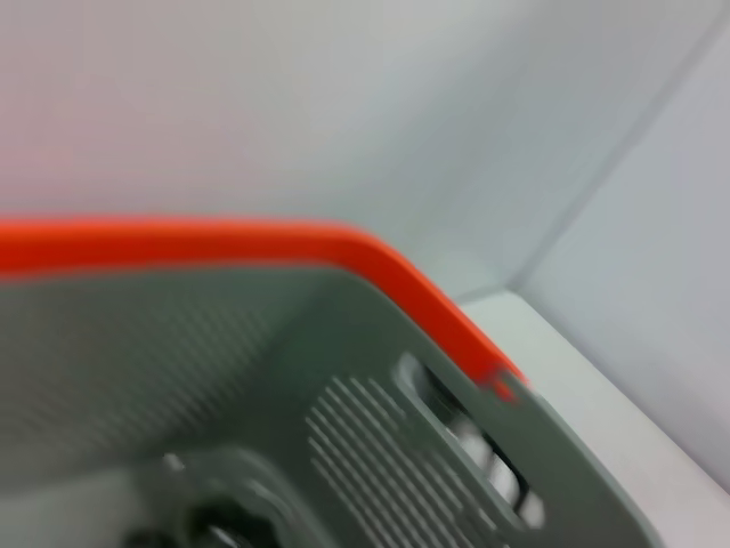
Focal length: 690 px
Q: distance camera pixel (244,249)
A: Roughly 38.4 centimeters from the viewpoint.
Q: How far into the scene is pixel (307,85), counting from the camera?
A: Somewhere near 40.5 centimeters.
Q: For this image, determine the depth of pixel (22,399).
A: The camera is 36.4 centimeters from pixel (22,399).
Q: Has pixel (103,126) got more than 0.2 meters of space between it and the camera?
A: yes
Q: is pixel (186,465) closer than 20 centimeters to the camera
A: no
